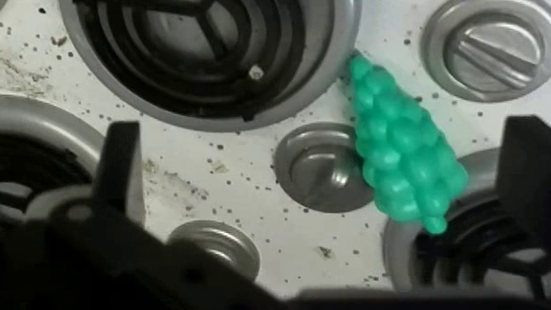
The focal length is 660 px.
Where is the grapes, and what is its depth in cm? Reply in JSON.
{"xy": [404, 142], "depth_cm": 27.1}
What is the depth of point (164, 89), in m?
0.311
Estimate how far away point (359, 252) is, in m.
0.351
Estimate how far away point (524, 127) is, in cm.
15.0
